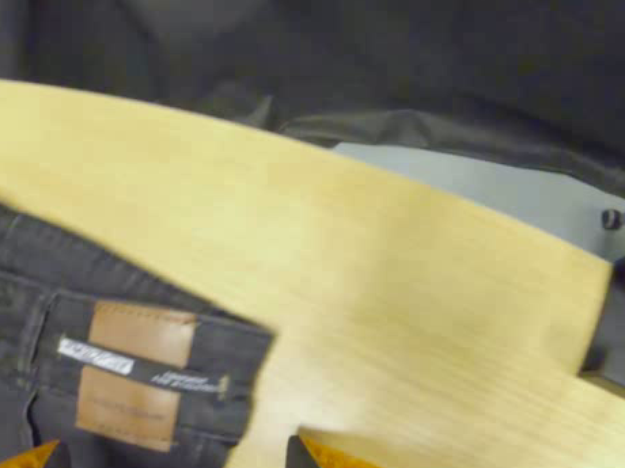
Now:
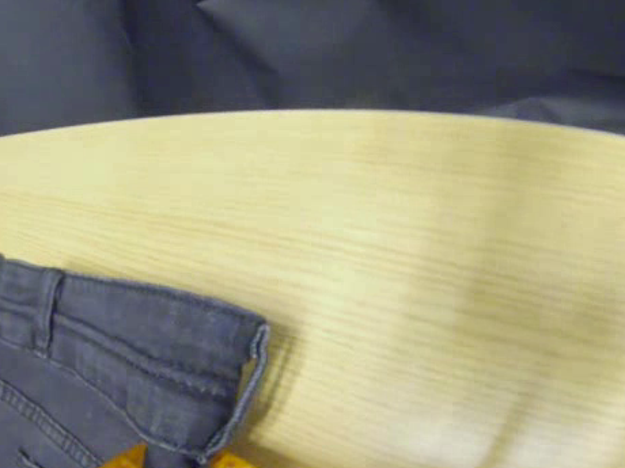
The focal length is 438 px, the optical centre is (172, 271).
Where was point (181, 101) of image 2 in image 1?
[66, 59]
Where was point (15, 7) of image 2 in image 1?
out of view
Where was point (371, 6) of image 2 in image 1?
[264, 2]
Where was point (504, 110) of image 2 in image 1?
[379, 120]
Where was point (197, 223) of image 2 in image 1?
out of view
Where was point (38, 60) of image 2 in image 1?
out of view
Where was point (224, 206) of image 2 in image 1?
out of view
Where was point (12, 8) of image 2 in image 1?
out of view
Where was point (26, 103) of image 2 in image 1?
out of view
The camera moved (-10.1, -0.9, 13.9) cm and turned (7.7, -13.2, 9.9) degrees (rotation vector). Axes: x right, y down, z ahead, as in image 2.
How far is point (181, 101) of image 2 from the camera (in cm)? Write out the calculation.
Match in image 1: (66, 59)
Lens distortion: too large to triangulate
Estimated depth ≈ 65.5 cm
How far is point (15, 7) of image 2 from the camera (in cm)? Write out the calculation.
Match in image 1: out of view, so can't triangulate
Estimated depth ≈ 42.4 cm
